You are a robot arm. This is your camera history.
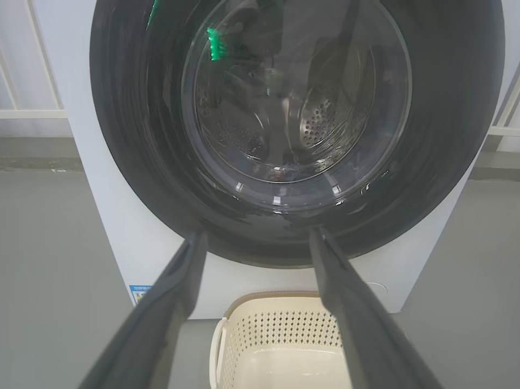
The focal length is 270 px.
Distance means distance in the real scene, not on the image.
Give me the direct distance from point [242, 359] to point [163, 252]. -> roughly 26.2 centimeters
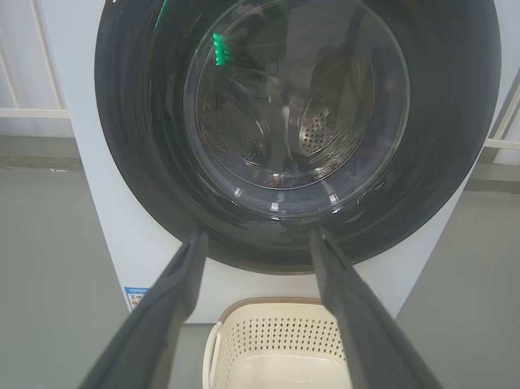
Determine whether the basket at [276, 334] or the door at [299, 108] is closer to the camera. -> the door
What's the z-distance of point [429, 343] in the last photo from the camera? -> roughly 58.5 centimeters
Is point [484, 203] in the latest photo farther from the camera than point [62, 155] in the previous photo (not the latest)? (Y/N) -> Y
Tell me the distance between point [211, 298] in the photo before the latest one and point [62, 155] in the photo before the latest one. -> roughly 92.5 centimeters
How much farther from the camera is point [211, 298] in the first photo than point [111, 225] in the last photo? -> 7.7 centimeters
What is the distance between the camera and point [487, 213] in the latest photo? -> roughly 116.4 centimeters
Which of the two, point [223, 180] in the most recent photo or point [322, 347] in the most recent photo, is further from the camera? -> point [322, 347] in the most recent photo
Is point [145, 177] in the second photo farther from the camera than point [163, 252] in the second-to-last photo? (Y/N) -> N
